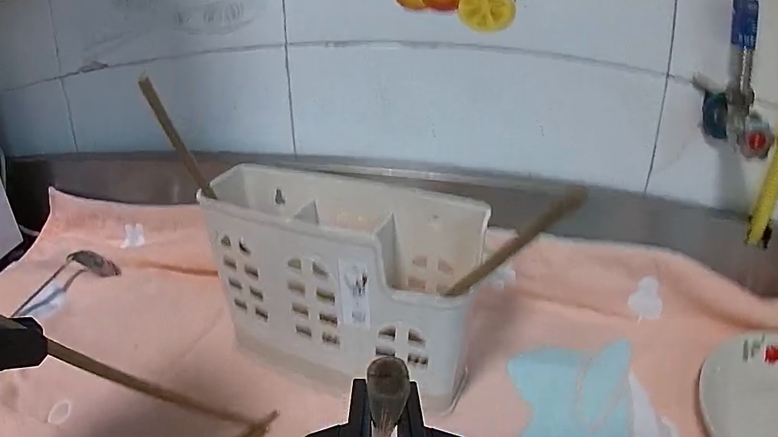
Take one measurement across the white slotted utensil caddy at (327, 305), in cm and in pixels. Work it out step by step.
Physical size ≈ 15.2 cm
Opposite edges: (314, 380), (350, 178)
Size in pixels = sqrt((350 - 314)^2 + (380 - 178)^2) = 205 px
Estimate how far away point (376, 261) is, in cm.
26.8
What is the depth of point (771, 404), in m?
0.289
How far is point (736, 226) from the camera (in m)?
0.334
